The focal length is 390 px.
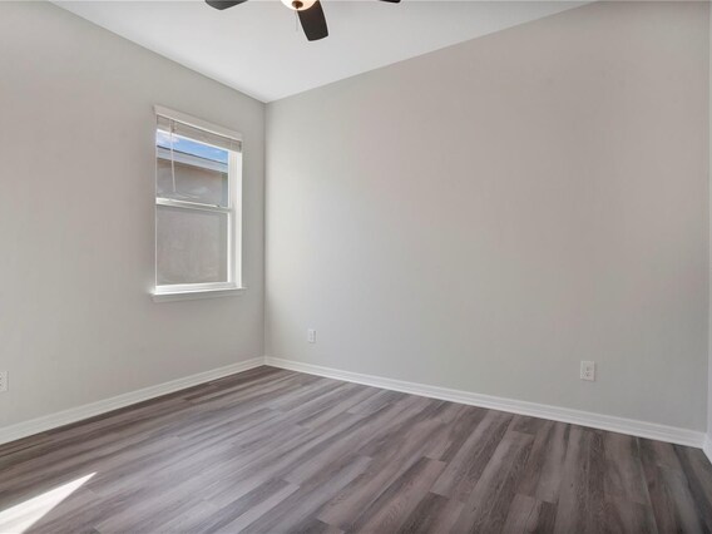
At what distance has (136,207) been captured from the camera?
2923 millimetres

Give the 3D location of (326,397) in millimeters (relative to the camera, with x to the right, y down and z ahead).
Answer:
(-227, 1014, 3010)

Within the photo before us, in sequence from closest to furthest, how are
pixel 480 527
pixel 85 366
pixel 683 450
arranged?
1. pixel 480 527
2. pixel 683 450
3. pixel 85 366

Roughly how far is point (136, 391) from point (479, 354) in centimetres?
257

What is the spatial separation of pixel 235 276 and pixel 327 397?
1537mm

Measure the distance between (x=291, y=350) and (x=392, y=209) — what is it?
1.71 meters

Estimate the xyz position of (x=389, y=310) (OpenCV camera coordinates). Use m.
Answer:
(0.28, 0.36, 3.25)

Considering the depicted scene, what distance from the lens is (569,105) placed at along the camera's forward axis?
253 centimetres

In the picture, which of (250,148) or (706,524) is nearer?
(706,524)

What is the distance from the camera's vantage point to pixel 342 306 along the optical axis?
138 inches

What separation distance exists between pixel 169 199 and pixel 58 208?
0.79 m

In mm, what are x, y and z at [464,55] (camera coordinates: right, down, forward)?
(812, -1580, 2898)

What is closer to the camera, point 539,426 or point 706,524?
point 706,524

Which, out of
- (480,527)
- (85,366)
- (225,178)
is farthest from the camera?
(225,178)

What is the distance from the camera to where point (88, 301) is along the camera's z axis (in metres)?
2.65

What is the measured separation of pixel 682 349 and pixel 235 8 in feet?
11.2

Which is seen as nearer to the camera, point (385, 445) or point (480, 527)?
point (480, 527)

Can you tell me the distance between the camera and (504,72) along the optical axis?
2.75 m

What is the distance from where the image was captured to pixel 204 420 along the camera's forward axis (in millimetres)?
2578

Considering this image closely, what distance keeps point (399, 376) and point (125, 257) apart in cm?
229

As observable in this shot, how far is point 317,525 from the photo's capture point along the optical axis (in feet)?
5.08

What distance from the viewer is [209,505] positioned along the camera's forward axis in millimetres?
1678

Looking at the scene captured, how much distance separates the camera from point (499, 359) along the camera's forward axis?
9.13ft
